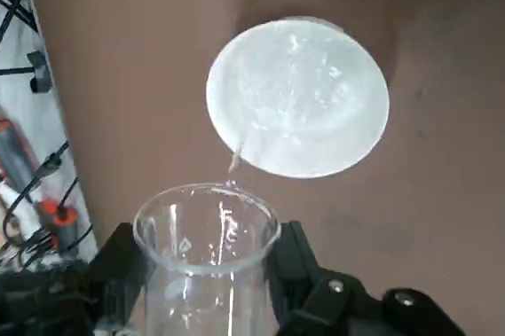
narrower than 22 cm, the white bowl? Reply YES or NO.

YES

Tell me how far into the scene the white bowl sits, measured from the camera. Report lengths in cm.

23.7

